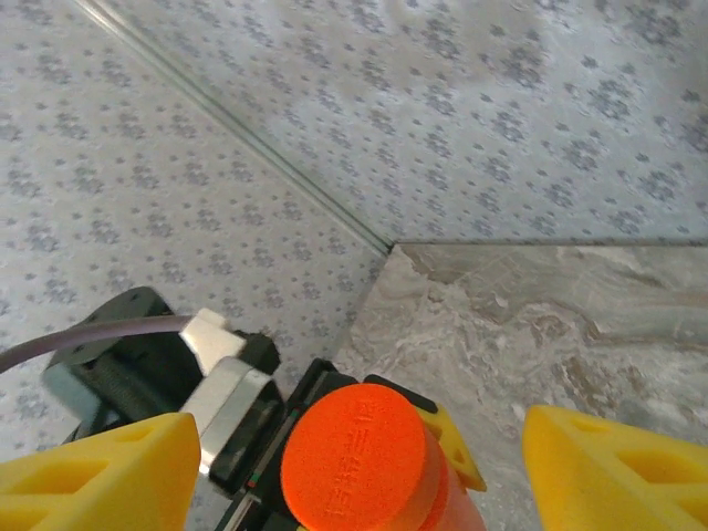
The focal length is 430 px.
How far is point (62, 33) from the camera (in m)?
0.68
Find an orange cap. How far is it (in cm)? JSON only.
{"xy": [360, 469], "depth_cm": 13.1}
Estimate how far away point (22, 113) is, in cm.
65.9
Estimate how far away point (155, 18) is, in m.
0.67
